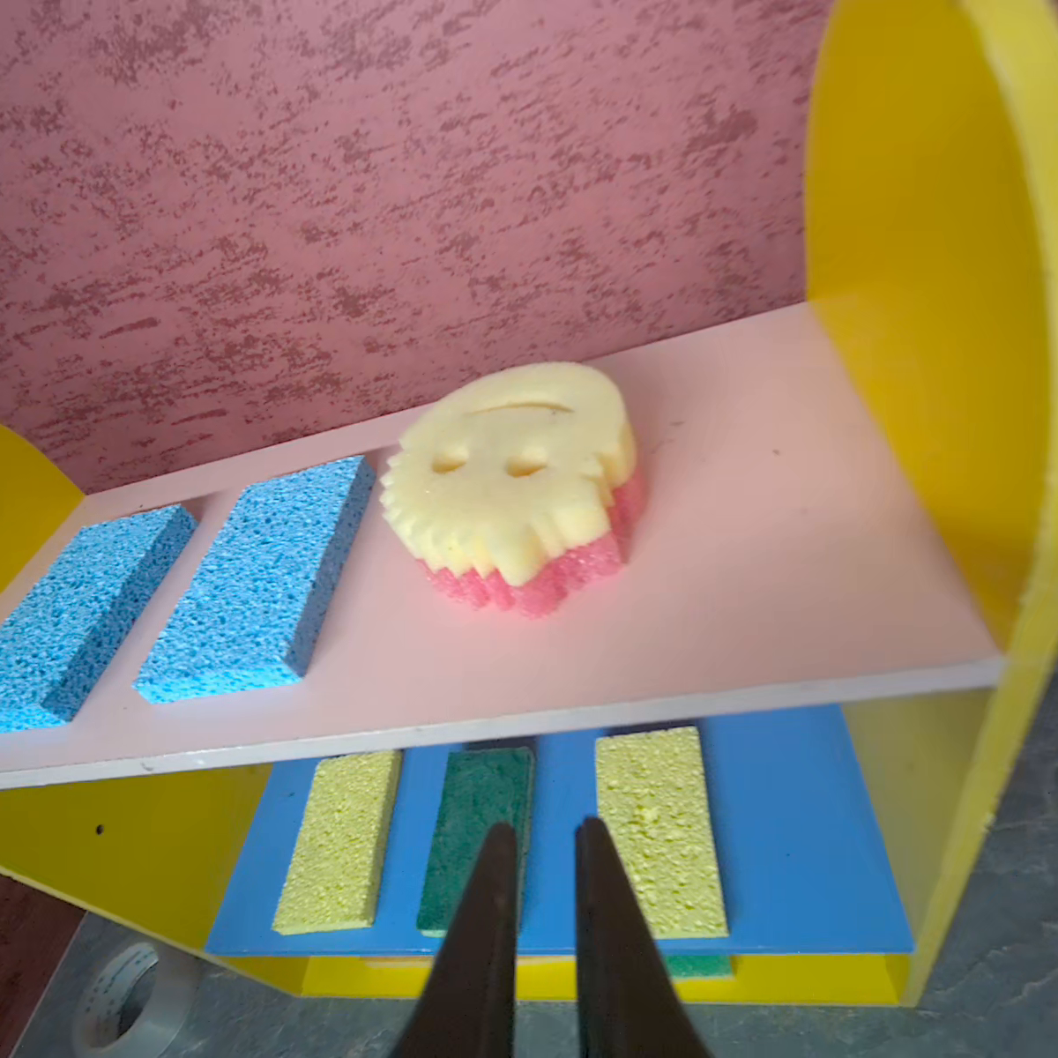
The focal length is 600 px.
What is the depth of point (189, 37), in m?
0.36
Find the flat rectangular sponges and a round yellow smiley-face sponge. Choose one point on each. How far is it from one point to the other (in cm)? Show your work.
Flat rectangular sponges: pixel (259, 577), depth ~ 26.7 cm
Round yellow smiley-face sponge: pixel (515, 487), depth ~ 20.8 cm
Offset across the image ~ 12.2 cm
Depth offset = 26.7 - 20.8 = 5.9 cm
Distance = sqrt(offset across the image**2 + depth offset**2) = sqrt(12.2**2 + 5.9**2) = 13.6 cm
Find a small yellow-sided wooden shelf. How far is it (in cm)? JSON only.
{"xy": [965, 322], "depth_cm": 14.7}
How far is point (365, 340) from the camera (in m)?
0.48
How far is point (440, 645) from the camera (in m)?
0.22
